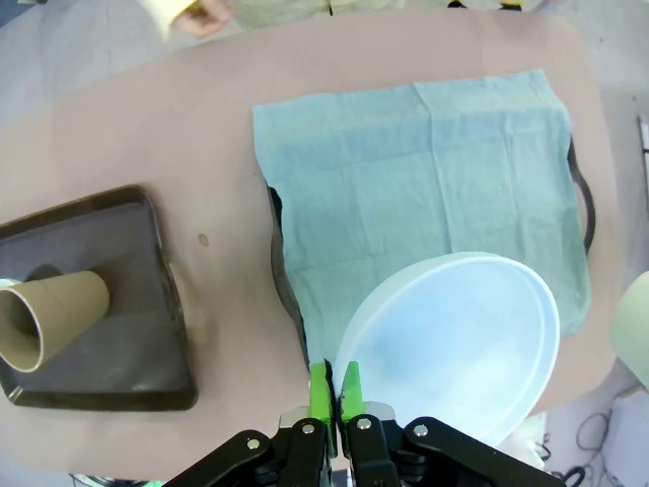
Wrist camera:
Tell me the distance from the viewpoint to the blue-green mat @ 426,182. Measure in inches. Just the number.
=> 16.1
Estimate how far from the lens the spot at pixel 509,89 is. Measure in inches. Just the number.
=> 15.8
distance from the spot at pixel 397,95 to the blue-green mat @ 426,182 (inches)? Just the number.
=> 4.2
